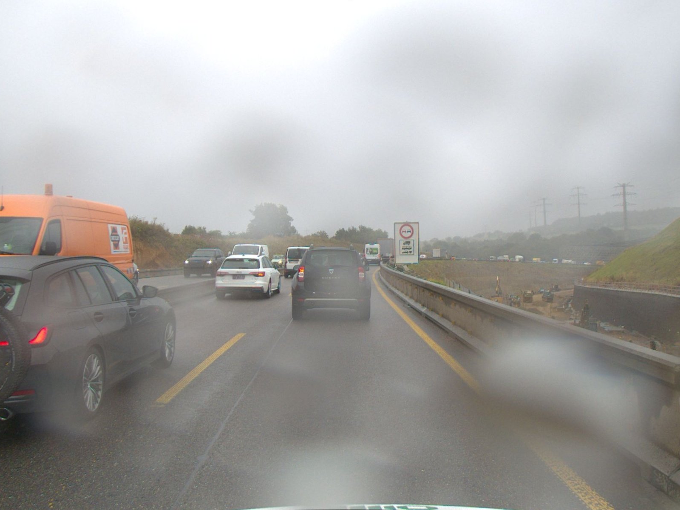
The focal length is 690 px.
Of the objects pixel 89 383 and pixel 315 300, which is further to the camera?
pixel 315 300

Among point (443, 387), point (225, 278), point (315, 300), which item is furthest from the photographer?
point (443, 387)

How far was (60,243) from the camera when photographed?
14793 mm

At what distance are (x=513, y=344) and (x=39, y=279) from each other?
5.76 meters

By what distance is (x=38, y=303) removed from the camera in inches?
207

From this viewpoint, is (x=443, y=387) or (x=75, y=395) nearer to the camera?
(x=75, y=395)

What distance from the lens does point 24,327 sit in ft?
16.5

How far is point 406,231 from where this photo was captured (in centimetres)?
3437

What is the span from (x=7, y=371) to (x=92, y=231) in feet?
36.4

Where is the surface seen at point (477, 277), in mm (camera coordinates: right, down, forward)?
(6809, 1071, 33913)

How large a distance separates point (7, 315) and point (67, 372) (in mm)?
677

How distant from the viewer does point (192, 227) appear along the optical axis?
21.7 m

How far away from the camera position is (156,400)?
6945 mm

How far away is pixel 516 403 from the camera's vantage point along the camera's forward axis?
23.0ft

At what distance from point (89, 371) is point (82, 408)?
1004 millimetres

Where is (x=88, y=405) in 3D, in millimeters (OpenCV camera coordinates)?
(-1846, 1054, 5070)

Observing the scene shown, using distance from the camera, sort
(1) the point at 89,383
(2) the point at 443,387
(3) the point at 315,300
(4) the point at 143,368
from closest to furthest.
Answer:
1. (1) the point at 89,383
2. (4) the point at 143,368
3. (3) the point at 315,300
4. (2) the point at 443,387

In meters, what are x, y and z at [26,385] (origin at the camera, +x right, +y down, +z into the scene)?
(-2.20, 0.87, 4.84)

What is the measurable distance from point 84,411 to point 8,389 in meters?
0.90

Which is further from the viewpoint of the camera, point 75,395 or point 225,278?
point 225,278

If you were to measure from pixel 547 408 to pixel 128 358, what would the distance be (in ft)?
14.0

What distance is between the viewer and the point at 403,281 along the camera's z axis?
75.6 ft

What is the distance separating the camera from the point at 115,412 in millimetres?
6449
